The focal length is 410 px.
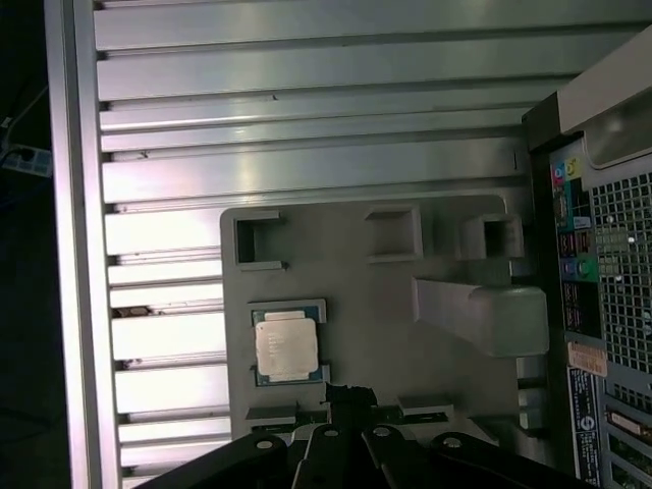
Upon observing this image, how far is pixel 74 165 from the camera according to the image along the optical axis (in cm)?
30.7

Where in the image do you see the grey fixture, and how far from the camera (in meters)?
(367, 295), 0.303 meters

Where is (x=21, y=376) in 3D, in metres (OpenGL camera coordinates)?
(-0.836, -0.348, -1.102)

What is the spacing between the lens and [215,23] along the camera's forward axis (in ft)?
1.026

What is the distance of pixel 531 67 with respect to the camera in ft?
1.043

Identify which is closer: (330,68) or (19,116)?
(330,68)

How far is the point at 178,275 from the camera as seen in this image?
0.306 metres

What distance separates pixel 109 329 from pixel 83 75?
19.6 centimetres

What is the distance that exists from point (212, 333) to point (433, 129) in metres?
0.232

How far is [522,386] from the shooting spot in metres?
0.311

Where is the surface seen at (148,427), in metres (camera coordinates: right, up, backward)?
(-0.133, -0.134, -0.302)

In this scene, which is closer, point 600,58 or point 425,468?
point 425,468

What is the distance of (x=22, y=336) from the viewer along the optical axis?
3.608 ft

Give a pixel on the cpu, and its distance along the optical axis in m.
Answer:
(286, 344), 0.285 m

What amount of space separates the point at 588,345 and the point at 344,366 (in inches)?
6.62

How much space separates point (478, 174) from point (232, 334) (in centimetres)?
22.5

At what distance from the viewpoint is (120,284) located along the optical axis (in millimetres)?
306

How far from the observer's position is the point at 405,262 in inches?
11.98

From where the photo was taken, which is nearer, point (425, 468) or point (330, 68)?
point (425, 468)
